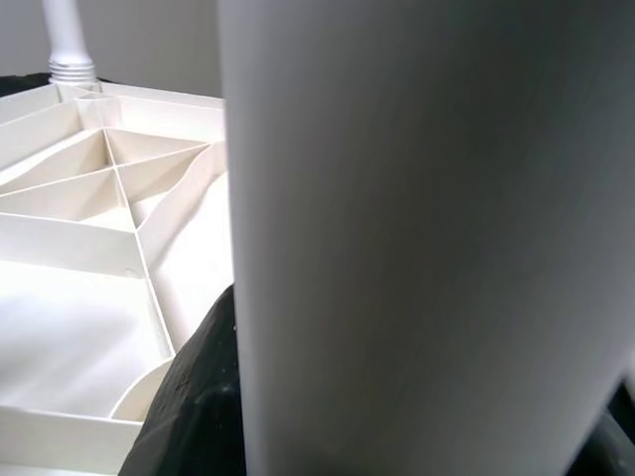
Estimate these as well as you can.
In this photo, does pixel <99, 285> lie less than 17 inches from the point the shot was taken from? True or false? true
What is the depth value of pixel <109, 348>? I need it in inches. 7.4 inches
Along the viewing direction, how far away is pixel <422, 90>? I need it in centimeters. 4.8 centimeters
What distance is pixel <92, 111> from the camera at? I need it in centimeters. 42.0 centimeters
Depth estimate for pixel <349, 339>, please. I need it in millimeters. 61 millimeters
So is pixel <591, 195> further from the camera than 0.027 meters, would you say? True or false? true
